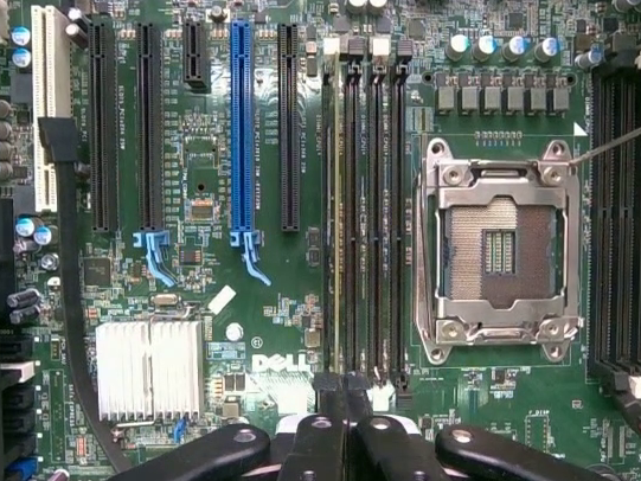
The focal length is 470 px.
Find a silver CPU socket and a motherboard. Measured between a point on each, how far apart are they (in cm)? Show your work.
Silver CPU socket: at (497, 224), depth ≈ 21.2 cm
Motherboard: at (333, 130), depth ≈ 21.0 cm
Difference across the image ≈ 8.6 cm
Depth difference = 21.2 − 21.0 = 0.2 cm
Distance = √(difference across the image² + depth difference²) = √(8.6² + 0.2²) = 8.6 cm
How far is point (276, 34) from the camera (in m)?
0.21
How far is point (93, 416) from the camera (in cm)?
20.6
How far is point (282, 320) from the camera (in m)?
0.21
